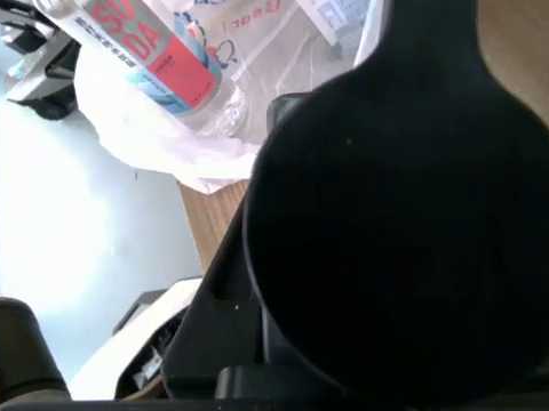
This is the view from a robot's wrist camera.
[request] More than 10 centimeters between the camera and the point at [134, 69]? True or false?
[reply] True.
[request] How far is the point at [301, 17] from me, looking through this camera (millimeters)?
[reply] Estimated at 344 millimeters.
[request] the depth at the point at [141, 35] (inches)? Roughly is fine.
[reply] It's 9 inches away.
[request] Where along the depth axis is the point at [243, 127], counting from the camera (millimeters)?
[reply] 332 millimeters from the camera.
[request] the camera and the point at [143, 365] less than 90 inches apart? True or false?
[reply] True.
